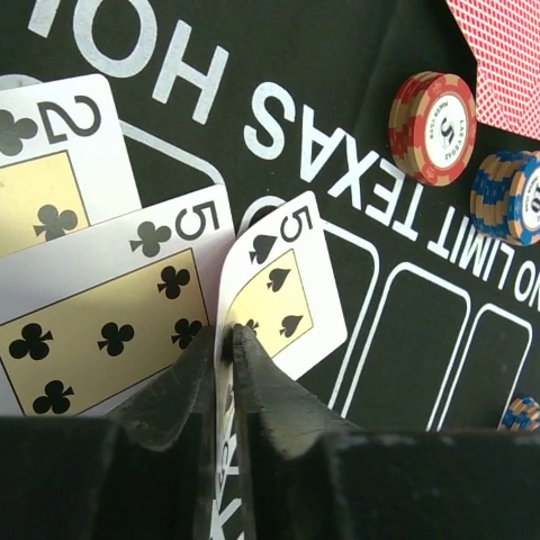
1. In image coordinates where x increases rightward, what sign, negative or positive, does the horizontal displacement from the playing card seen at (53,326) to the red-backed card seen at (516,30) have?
Positive
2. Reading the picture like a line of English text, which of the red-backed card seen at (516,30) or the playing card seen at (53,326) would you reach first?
The playing card
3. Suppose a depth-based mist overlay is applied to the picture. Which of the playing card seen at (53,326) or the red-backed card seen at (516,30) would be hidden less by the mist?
The playing card
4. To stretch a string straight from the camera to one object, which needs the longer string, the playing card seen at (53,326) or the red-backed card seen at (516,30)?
The red-backed card
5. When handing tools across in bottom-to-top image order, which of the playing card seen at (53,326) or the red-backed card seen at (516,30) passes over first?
The playing card
